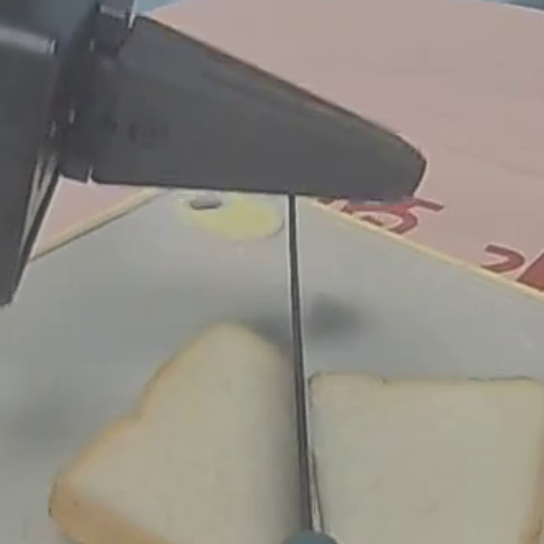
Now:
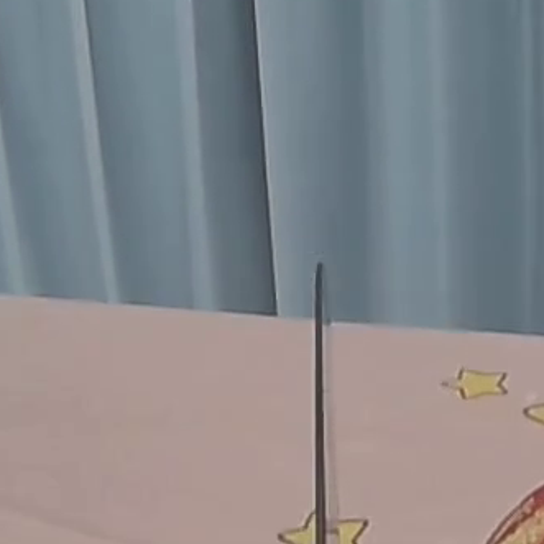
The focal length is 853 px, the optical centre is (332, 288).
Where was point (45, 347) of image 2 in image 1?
[400, 16]
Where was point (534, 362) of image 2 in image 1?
out of view
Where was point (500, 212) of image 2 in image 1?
out of view
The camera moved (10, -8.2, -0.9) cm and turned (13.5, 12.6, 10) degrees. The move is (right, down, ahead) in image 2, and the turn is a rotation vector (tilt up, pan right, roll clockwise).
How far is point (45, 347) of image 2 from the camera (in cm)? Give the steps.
Match in image 1: (400, 16)
Lens distortion: too large to triangulate
Depth: about 56.9 cm
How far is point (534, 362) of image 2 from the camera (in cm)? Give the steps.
Match in image 1: out of view, so can't triangulate
Depth: about 50.3 cm
